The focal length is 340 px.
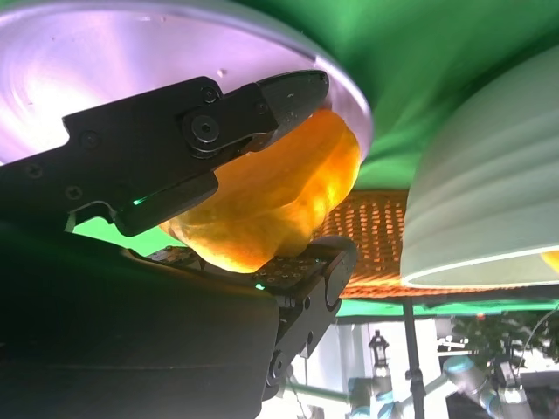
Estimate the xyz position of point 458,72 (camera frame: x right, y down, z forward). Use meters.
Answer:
(0.084, -0.065, 0.161)

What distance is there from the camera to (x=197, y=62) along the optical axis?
14.7 cm

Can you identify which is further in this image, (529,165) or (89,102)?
(89,102)

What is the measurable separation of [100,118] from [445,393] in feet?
5.816

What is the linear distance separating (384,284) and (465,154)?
5.91 inches

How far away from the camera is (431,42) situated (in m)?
0.143

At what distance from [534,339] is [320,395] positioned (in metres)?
3.470

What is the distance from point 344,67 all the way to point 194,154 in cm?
10.6

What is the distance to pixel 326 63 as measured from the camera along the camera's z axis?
12.7cm

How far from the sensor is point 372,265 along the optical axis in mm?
265

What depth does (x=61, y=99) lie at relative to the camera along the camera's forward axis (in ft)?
0.545

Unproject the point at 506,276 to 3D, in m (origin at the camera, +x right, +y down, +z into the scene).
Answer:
(0.149, 0.045, 0.225)

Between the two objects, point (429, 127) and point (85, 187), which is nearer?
point (85, 187)

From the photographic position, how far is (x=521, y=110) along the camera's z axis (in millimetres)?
120

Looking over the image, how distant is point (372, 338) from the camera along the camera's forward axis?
1.479m

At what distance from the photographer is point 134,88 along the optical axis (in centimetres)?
16.1

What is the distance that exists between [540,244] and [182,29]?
142 millimetres

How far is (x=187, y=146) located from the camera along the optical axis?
78 millimetres

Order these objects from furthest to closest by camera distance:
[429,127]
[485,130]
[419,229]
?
[429,127], [419,229], [485,130]

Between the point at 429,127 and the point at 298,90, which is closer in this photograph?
the point at 298,90

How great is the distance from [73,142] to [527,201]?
0.124m

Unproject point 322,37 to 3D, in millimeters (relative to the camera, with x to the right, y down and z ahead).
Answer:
(16, -70, 139)

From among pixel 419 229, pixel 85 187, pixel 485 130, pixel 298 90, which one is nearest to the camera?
pixel 85 187
